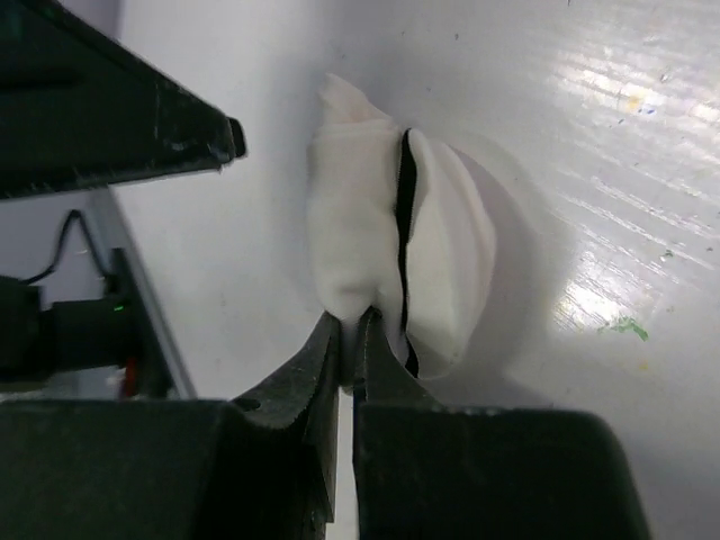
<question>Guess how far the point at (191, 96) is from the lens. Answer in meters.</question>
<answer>0.107 meters, roughly.</answer>
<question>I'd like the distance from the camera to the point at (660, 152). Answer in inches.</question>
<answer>Roughly 3.7 inches.</answer>
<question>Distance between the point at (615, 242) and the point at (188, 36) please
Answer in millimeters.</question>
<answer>Best guess: 321 millimeters.</answer>
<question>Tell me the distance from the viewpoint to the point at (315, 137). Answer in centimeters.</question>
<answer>It's roughly 12.9 centimeters from the lens.</answer>
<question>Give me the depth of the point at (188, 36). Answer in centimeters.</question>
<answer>The point at (188, 36) sits about 31.0 centimeters away.</answer>
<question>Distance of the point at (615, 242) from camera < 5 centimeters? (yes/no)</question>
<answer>no</answer>
